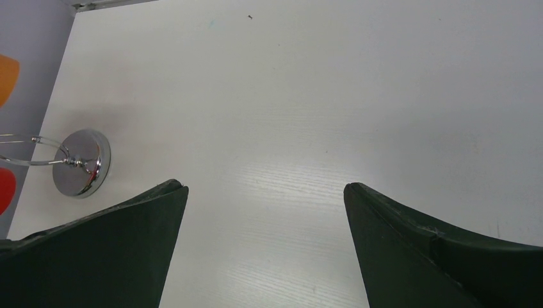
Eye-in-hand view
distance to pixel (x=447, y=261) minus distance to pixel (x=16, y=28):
-0.600 m.
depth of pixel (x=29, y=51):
0.694 m.
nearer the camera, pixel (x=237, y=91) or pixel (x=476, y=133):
Pixel (x=476, y=133).
